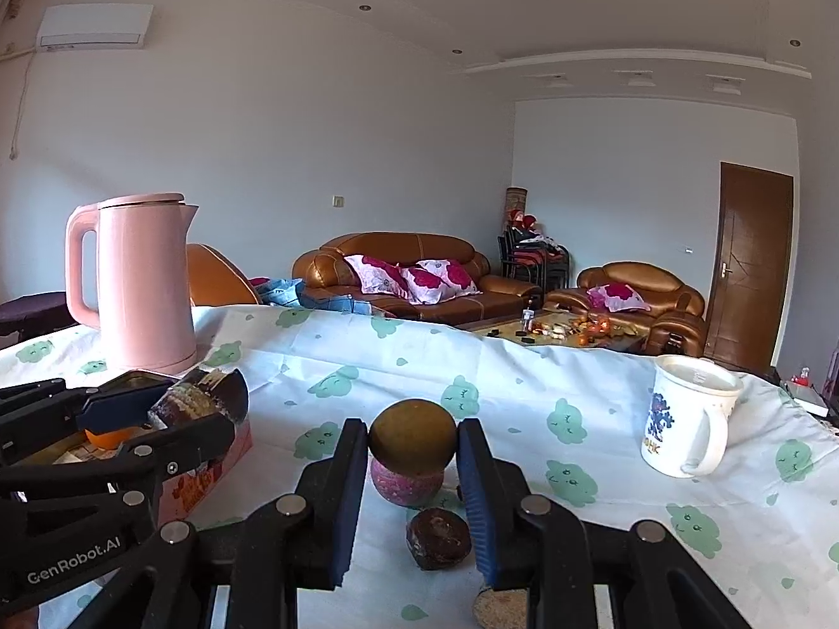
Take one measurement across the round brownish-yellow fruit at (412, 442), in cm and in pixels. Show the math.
True size ≈ 2.4 cm
Endpoints: (412, 399), (412, 476)
Apparent size = 476 - 399 = 77 px
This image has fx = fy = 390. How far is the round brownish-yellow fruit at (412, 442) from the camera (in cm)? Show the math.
Depth = focal length · true size / apparent size = 390 · 2.4 / 77 = 12.2 cm
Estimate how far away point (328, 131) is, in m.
2.77
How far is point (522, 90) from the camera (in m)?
3.94
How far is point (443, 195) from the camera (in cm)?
378.7
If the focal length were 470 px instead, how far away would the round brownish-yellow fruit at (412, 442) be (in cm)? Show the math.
Depth = focal length · true size / apparent size = 470 · 2.4 / 77 = 14.6 cm
